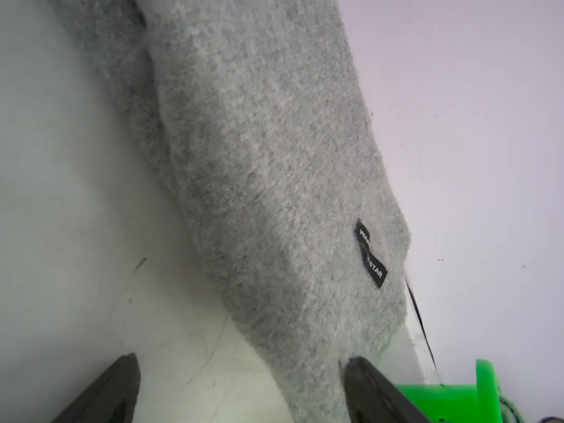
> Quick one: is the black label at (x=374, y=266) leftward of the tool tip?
no
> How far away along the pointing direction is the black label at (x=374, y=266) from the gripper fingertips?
90 mm along the approach axis.
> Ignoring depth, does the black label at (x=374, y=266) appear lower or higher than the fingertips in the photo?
In the photo, the black label at (x=374, y=266) appears higher than the fingertips.
